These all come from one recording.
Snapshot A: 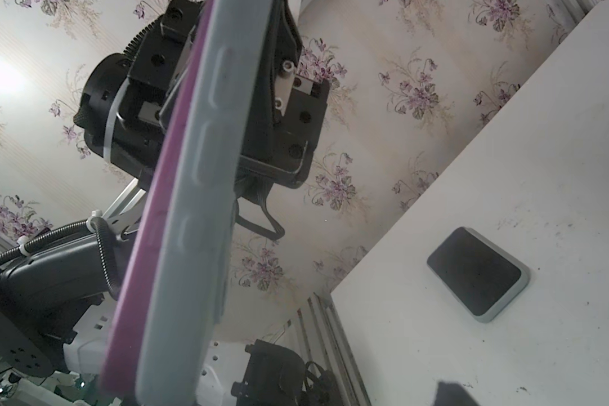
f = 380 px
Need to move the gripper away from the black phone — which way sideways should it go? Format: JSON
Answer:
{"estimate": "left"}
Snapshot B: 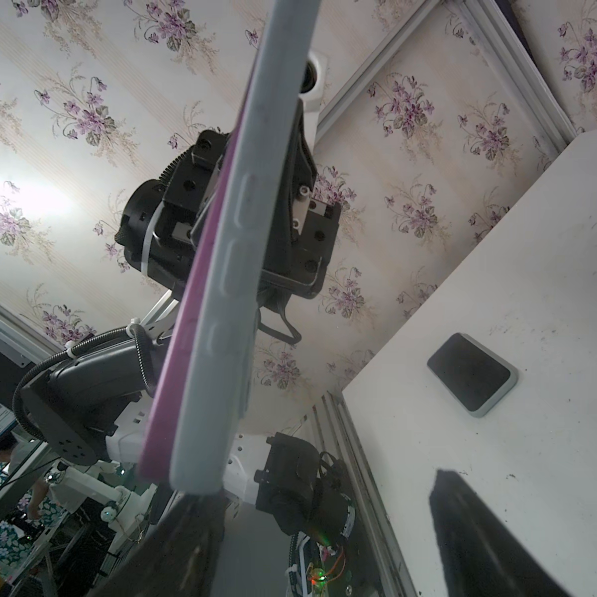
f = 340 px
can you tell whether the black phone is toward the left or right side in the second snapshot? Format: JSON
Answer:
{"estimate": "right"}
